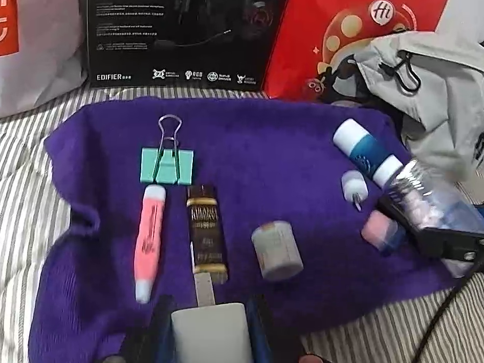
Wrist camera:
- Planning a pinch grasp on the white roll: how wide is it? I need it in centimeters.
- 2.8 centimetres
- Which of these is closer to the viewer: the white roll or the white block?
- The white block
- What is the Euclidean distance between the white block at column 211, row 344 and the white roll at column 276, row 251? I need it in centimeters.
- 11.1 centimetres
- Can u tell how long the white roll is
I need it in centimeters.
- 4.0 centimetres
